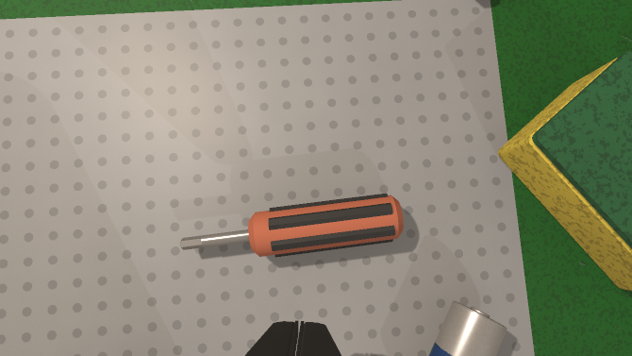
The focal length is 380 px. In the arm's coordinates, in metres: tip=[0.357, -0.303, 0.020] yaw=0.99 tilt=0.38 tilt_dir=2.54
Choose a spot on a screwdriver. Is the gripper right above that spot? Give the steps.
Screwdriver: pixel (314, 227)
Going straight down, the gripper lands at: (306, 300)
Error right in the picture ~ 0.002 m
Error up in the picture ~ 0.036 m
Picture right, in the arm's axes = (cos(yaw), sin(yaw)) = (cos(0.99), sin(0.99)) = (0.549, 0.836)
Picture up, in the arm's axes = (-sin(yaw), cos(yaw)) = (-0.836, 0.549)
Move = error right * picture right + error up * picture up = 0.002 * (0.549, 0.836) + 0.036 * (-0.836, 0.549) = (-0.029, 0.021) m
New position = tip + move = (0.357, -0.303) + (-0.029, 0.021) = (0.328, -0.282) m
Length of the move = sqrt((-0.029)**2 + 0.021**2) = 0.036 m
Lined up (within 0.02 m)? 0.036 >= 0.02, so no
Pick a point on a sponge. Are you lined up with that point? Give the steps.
Sponge: pixel (610, 172)
Going straight down, the gripper lands at: (306, 300)
Error right in the picture ~ 0.127 m
Error up in the picture ~ 0.065 m
Picture right, in the arm's axes = (cos(yaw), sin(yaw)) = (cos(0.99), sin(0.99)) = (0.549, 0.836)
Picture up, in the arm's axes = (-sin(yaw), cos(yaw)) = (-0.836, 0.549)
Move = error right * picture right + error up * picture up = 0.127 * (0.549, 0.836) + 0.065 * (-0.836, 0.549) = (0.015, 0.142) m
New position = tip + move = (0.357, -0.303) + (0.015, 0.142) = (0.372, -0.161) m
Length of the move = sqrt(0.015**2 + 0.142**2) = 0.143 m
Lined up (within 0.02 m)? 0.143 >= 0.02, so no
